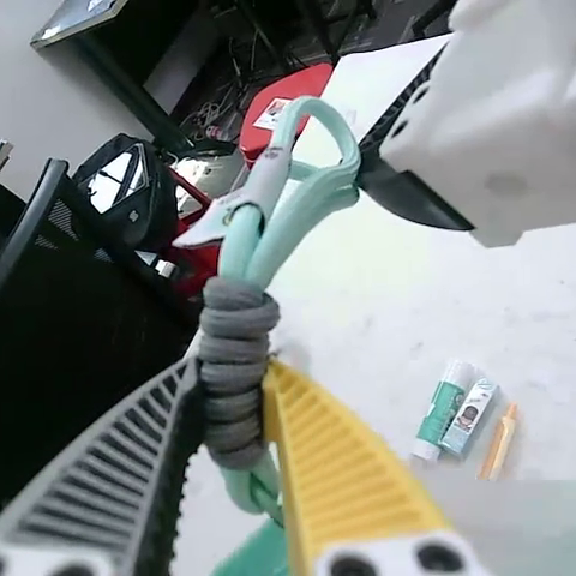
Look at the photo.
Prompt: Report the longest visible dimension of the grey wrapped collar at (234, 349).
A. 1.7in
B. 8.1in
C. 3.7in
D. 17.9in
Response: A

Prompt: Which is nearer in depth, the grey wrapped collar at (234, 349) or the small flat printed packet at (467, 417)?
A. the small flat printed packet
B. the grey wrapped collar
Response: B

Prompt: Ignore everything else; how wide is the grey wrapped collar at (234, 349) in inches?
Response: 0.6in

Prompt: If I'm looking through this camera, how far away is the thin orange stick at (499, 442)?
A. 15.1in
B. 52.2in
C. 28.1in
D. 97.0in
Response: A

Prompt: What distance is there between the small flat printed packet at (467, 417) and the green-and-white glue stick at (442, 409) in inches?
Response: 0.7in

